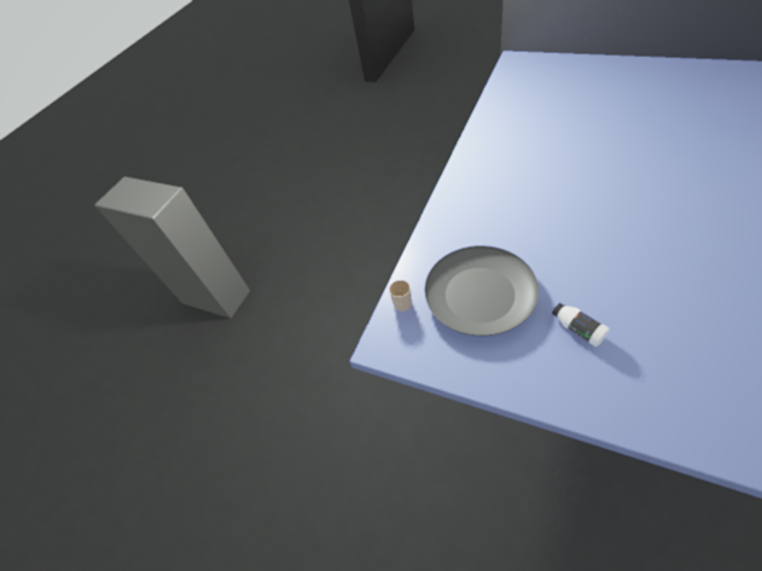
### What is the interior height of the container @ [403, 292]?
5 centimetres

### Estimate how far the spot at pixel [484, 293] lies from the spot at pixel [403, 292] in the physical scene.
19 centimetres

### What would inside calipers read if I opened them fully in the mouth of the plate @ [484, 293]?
25 centimetres

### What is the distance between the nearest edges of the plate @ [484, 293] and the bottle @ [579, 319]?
4 centimetres

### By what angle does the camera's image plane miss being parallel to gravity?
51 degrees

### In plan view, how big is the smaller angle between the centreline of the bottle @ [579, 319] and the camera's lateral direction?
48 degrees

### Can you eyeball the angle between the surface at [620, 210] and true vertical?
90 degrees

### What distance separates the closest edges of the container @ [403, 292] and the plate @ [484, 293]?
3 centimetres

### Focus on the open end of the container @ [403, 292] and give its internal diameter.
5 centimetres

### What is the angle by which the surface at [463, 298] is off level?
0 degrees

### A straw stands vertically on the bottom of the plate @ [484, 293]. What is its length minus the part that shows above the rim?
3 centimetres

